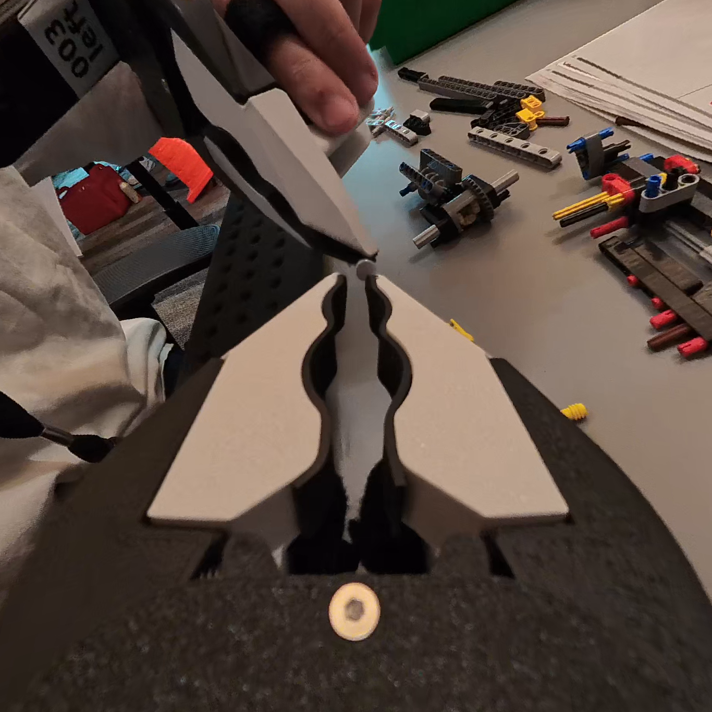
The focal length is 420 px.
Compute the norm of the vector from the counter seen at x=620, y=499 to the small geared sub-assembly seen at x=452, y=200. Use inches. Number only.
8.1
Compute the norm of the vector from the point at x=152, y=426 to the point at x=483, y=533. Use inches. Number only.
2.4
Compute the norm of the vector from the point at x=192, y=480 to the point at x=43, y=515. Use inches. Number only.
8.7
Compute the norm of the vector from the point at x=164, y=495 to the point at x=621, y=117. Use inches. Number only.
12.4
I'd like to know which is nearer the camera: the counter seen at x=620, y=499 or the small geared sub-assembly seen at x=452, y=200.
counter
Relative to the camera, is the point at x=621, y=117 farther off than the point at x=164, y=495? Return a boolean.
true
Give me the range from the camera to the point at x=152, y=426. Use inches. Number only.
3.2
